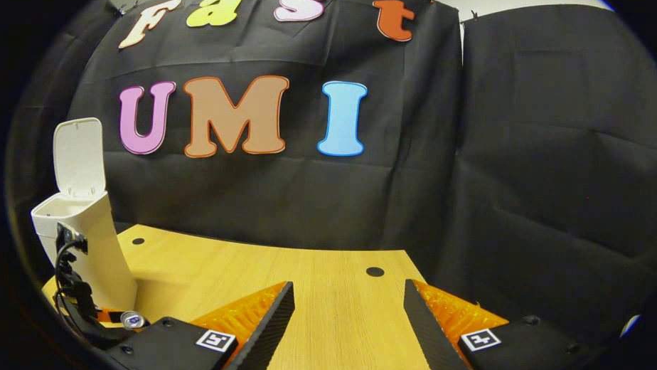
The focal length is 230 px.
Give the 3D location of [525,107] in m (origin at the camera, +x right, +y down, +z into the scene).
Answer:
(0.595, -0.290, 0.495)

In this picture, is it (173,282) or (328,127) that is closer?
(173,282)

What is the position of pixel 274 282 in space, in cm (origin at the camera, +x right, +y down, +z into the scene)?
(-13.8, 26.9, 52.4)

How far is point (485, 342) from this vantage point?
2.13 inches

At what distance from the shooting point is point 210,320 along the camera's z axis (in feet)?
0.28

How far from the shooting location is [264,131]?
725mm

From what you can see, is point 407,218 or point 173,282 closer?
point 173,282

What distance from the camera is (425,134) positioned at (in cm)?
77.3

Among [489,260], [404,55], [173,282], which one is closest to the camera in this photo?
[173,282]

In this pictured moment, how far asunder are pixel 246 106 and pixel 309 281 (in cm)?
63.0

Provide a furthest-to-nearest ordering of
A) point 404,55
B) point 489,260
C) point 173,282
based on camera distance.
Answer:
point 404,55, point 489,260, point 173,282

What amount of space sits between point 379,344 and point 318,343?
0.11 meters

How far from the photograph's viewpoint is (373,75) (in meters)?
0.72

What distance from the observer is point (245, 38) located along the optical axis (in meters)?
0.65

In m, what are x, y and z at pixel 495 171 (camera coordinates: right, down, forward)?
(0.540, -0.060, 0.625)

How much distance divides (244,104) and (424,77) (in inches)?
24.92

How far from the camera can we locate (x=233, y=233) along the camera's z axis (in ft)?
2.58

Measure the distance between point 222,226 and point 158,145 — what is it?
0.43 m

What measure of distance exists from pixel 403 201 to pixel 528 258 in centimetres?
49.8

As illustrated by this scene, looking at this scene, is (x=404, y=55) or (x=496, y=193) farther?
(x=404, y=55)

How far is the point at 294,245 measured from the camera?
0.82m

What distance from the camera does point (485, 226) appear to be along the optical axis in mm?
647

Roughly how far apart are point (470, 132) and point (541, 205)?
400 mm
